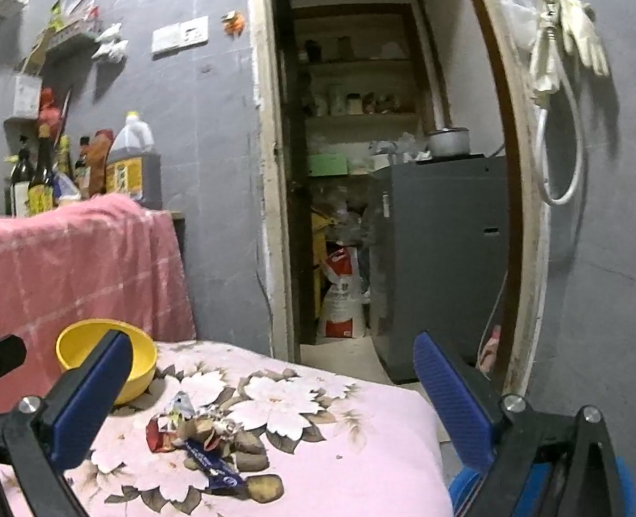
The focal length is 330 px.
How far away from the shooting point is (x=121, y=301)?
0.486 m

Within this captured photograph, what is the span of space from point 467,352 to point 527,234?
604 mm

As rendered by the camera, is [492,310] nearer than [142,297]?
No

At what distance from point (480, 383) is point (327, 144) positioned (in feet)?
6.703

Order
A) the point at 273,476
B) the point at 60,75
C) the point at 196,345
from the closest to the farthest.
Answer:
the point at 273,476, the point at 196,345, the point at 60,75

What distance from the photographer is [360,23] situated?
5.816 feet

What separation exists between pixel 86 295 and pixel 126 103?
616mm

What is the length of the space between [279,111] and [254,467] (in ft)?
2.509

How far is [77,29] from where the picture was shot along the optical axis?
0.579 metres

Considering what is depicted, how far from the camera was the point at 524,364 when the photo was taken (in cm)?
80.0

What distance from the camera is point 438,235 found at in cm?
110.8

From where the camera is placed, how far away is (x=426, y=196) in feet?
3.564

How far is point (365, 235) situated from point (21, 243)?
1.509m

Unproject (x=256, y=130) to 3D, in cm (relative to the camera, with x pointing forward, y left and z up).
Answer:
(73.6, 14.3, 30.7)

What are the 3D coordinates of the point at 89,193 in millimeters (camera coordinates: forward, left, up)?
(624, 531, 150)

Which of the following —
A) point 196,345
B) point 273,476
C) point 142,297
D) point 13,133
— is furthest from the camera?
point 13,133

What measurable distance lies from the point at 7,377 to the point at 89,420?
36.0 cm

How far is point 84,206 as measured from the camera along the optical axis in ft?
1.429

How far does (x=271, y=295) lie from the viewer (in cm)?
80.4

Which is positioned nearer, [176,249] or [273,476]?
[273,476]

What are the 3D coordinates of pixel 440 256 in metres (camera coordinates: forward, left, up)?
(1.121, -0.441, 0.002)

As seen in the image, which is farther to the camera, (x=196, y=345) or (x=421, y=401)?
(x=196, y=345)

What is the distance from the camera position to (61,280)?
35.2 centimetres
